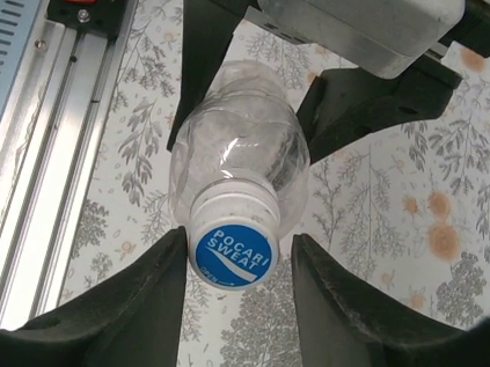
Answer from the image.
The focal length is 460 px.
If you covered the right half of this photo with your hand, would most of the slotted metal rail @ (0, 140) still be visible?
A) no
B) yes
=> B
To bring the white cap @ (233, 247) toward the slotted metal rail @ (0, 140), should the gripper drag it rightward in the image?
A) yes
B) no
=> B
Which of the white cap @ (233, 247) or the slotted metal rail @ (0, 140) has the larger y coordinate if y increases downward in the image?
A) the slotted metal rail
B) the white cap
=> B
